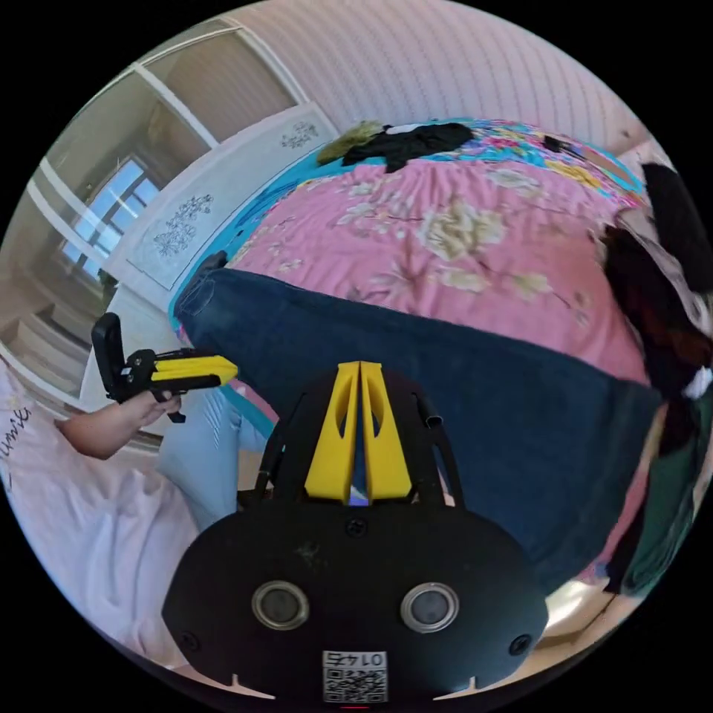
Q: How far apart are the jeans at (483, 401) and the white headboard at (215, 208) in real space, point to point, in centimetres? A rough figure will do.
A: 152
Q: distance camera the white headboard at (215, 208)
Use centimetres. A rough figure will do.
A: 85
Q: At what distance from the camera does the spot at (243, 374) appear, in centimetres? A rough figure will do.
A: 35
Q: Could you check which is nearer to the camera, the waist at (204, 297) or the jeans at (483, 401)?
A: jeans
Q: dist the waist at (204, 297) to the spot at (304, 249), in centimetres? A rough figure will do.
A: 37
Q: What distance separates the spot at (304, 249) from the camera, in centimetres? A rough figure will do.
A: 45
